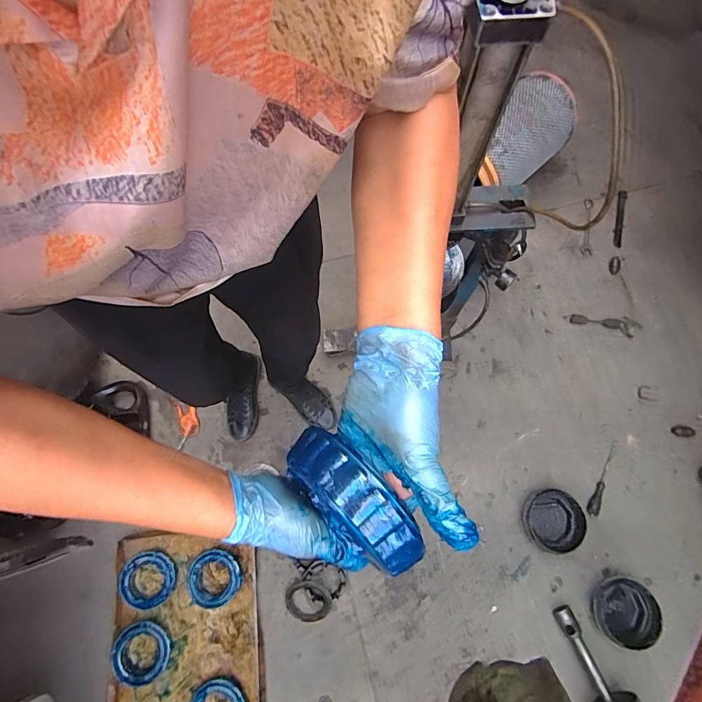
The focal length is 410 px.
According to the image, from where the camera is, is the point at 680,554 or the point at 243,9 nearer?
the point at 243,9

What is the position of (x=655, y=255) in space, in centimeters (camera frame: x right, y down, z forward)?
(111.8, -34.8, 151.3)

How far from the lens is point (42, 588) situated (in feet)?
3.81

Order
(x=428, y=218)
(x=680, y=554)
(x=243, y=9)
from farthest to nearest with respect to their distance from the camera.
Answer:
(x=680, y=554) > (x=428, y=218) > (x=243, y=9)

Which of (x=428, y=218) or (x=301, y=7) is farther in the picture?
(x=428, y=218)

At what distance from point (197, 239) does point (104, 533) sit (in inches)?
54.46

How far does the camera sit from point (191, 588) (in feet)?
3.60

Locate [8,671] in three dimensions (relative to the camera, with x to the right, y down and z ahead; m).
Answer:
(-0.847, 0.794, 1.021)

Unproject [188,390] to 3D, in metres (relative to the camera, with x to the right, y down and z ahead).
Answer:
(-0.296, 0.071, 0.752)

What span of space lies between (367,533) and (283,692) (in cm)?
108.7

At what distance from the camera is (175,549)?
1147 mm

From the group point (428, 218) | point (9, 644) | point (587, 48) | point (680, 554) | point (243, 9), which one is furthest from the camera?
point (587, 48)

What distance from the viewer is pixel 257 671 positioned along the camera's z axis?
1.07m

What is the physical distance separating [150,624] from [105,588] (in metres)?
0.30

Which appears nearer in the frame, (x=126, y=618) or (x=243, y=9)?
(x=243, y=9)

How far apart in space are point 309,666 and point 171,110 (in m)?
1.31

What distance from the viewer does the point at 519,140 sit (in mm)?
1307

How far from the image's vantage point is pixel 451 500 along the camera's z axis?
269mm

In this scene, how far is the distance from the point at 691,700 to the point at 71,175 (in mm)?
918

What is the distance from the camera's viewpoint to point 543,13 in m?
0.40

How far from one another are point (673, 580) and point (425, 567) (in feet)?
2.24

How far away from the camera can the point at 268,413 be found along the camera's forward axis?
4.167ft

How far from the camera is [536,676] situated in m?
0.62
